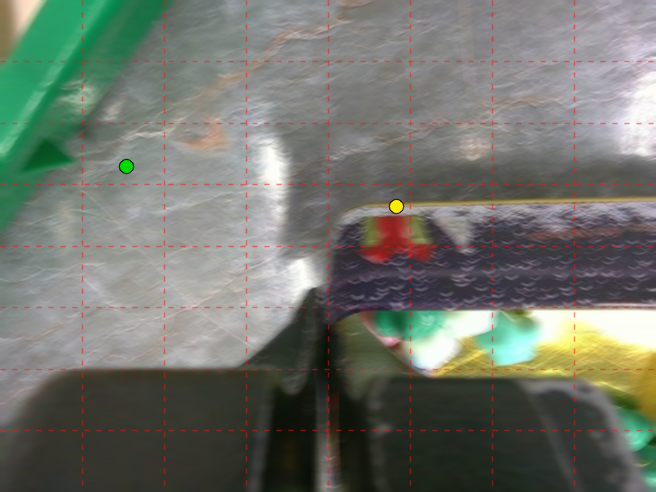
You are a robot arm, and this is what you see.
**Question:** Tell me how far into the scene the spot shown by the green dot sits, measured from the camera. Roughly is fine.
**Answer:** Roughly 0.16 metres from the viewpoint.

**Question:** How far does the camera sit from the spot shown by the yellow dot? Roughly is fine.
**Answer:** Roughly 0.15 metres.

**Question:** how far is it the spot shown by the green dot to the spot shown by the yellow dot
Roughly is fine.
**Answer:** That's roughly 0.11 metres.

